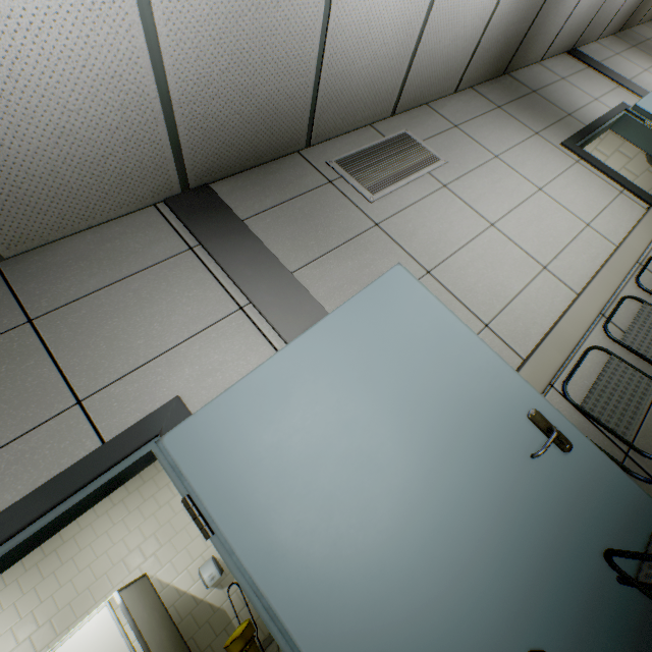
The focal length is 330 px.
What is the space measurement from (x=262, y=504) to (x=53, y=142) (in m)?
1.74

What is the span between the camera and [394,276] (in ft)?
5.81

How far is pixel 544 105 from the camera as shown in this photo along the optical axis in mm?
3674

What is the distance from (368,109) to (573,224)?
1.92 m

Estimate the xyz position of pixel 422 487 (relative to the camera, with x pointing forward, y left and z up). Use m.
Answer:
(1.34, -0.39, -0.66)

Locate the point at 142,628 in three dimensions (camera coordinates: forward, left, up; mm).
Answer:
(3902, 2201, -3616)

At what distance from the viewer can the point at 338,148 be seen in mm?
2582

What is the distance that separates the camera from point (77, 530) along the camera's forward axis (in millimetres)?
5047

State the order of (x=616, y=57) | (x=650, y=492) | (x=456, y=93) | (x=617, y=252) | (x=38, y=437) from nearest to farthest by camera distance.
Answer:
(x=38, y=437)
(x=650, y=492)
(x=617, y=252)
(x=456, y=93)
(x=616, y=57)

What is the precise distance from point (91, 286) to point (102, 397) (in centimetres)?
60

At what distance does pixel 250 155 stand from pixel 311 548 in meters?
2.22

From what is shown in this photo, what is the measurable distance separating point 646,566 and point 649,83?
6.58 metres

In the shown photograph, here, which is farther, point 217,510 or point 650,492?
point 650,492

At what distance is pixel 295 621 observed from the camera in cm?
111

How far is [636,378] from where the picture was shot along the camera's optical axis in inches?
74.9

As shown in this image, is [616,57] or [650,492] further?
[616,57]

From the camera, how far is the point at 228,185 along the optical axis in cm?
216

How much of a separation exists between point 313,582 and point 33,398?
1.34 meters

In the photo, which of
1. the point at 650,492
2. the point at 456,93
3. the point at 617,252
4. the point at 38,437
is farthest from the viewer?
the point at 456,93

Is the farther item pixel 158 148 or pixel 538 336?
pixel 538 336

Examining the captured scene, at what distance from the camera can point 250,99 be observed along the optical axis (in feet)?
6.13

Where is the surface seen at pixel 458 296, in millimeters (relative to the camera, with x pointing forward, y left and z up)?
(2076, -847, 185)

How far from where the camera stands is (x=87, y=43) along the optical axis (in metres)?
1.24
